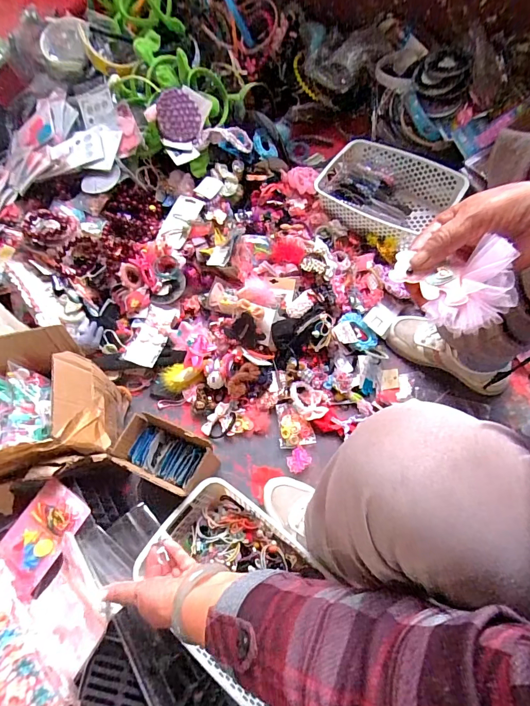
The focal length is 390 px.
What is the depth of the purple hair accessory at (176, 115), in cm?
84.0
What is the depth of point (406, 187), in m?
0.839
